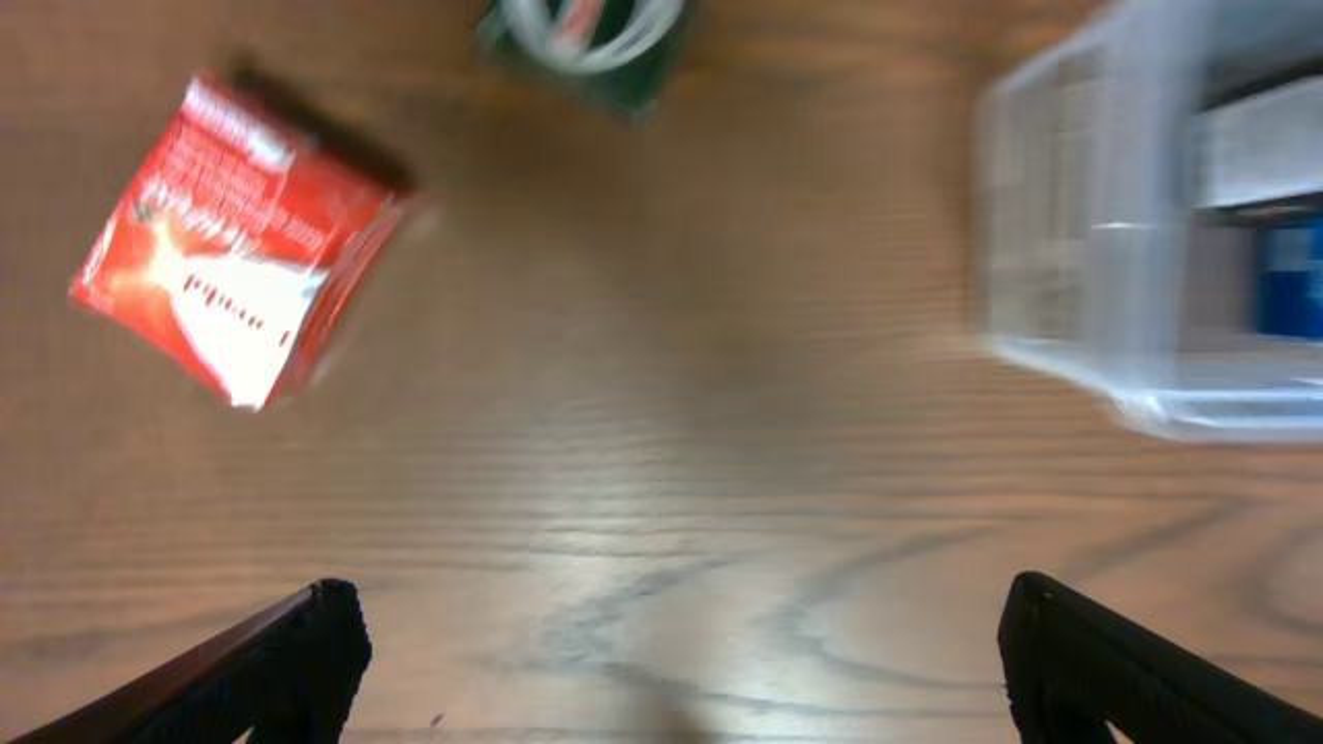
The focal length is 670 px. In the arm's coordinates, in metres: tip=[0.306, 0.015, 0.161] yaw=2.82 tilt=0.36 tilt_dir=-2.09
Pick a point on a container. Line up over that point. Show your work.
Container: at (1119, 269)
Where the gripper would land: (630, 412)
Offset right in the picture: about 0.132 m
Offset up in the picture: about 0.053 m
Picture right, in the arm's axes = (cos(yaw), sin(yaw)) = (cos(2.82), sin(2.82)) = (-0.949, 0.316)
Picture up, in the arm's axes = (-sin(yaw), cos(yaw)) = (-0.316, -0.949)
Move = offset right * picture right + offset up * picture up = 0.132 * (-0.949, 0.316) + 0.053 * (-0.316, -0.949) = (-0.142, -0.009) m
Goal = tip + move = (0.306, 0.015) + (-0.142, -0.009) = (0.164, 0.006) m
Length of the move = sqrt((-0.142)^2 + (-0.009)^2) = 0.142 m
Lined up already (within 0.02 m)? 0.142 >= 0.02, so no
